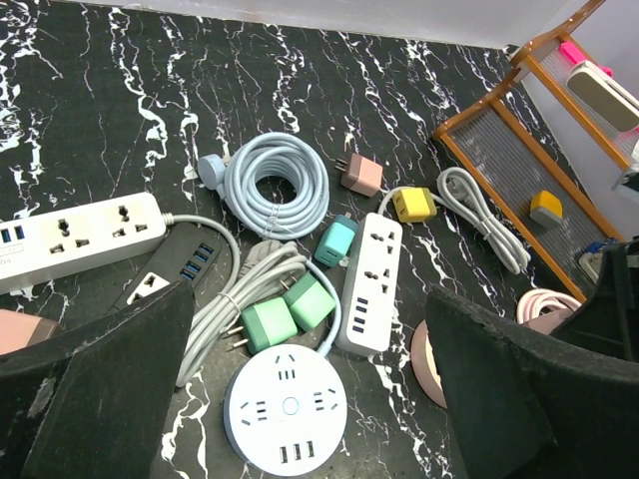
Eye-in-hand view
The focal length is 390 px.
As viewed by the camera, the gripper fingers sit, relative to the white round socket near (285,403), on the right.
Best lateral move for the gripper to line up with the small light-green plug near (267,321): left.
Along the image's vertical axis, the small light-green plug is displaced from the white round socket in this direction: up.
